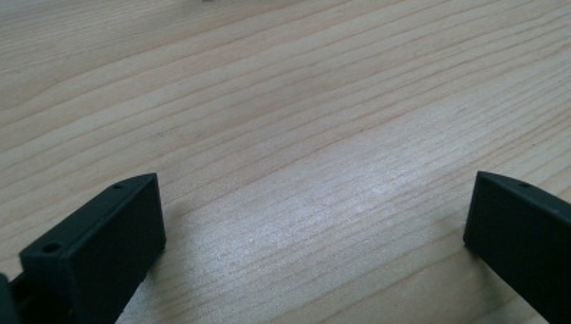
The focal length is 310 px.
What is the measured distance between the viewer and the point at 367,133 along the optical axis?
0.157 meters

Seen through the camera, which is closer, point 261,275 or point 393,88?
point 261,275

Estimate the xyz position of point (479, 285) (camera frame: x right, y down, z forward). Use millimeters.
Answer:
(77, 49, 123)

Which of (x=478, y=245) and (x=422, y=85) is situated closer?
(x=478, y=245)

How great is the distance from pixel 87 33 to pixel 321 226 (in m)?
0.188

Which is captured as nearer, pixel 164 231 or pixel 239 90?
pixel 164 231

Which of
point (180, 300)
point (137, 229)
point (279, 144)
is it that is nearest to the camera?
point (137, 229)

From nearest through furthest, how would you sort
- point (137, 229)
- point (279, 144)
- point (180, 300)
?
point (137, 229), point (180, 300), point (279, 144)

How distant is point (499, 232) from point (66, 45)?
0.240 metres

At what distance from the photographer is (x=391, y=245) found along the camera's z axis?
0.131m

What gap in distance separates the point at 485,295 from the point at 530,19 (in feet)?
0.575

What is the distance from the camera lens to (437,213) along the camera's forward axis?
13.7 centimetres

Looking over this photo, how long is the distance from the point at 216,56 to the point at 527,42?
18.4 cm

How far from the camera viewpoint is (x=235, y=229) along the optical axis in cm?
13.4

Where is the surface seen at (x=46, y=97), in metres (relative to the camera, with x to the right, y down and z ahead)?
(-0.133, -0.036, 0.171)

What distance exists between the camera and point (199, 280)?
0.124 metres

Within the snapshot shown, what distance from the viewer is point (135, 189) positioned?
84 millimetres

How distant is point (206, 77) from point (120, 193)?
110 mm

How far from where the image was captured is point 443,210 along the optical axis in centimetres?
13.8

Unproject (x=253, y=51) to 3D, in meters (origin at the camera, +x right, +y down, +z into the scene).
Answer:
(-0.019, -0.065, 0.185)

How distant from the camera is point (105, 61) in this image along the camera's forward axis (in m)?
0.183

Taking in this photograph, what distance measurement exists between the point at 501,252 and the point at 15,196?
0.196 metres

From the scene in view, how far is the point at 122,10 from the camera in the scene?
20.6cm
